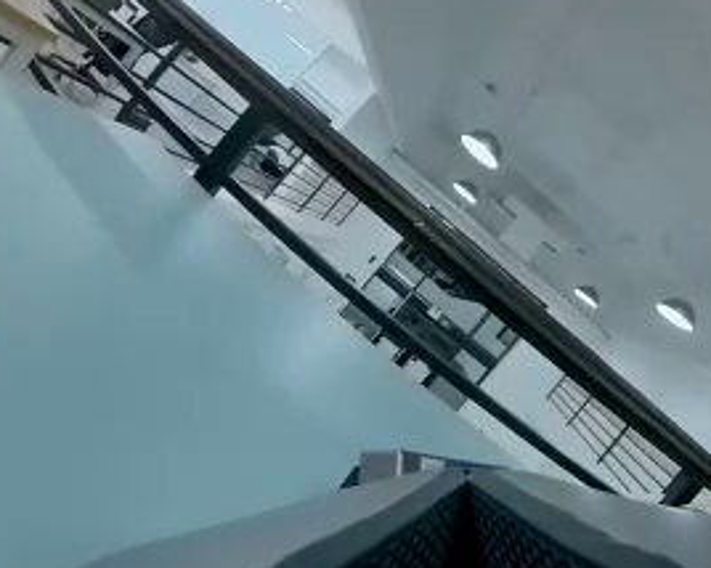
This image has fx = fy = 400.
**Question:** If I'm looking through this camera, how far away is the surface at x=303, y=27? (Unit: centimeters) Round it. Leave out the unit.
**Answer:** 549

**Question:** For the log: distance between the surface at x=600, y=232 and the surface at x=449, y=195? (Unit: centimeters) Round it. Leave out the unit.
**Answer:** 328

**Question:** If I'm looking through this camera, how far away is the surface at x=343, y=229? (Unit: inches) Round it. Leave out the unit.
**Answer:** 317

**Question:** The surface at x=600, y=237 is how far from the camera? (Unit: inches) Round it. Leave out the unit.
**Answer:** 194

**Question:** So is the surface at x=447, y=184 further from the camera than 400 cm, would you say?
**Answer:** yes

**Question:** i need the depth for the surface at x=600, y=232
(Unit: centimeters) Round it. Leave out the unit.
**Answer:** 485

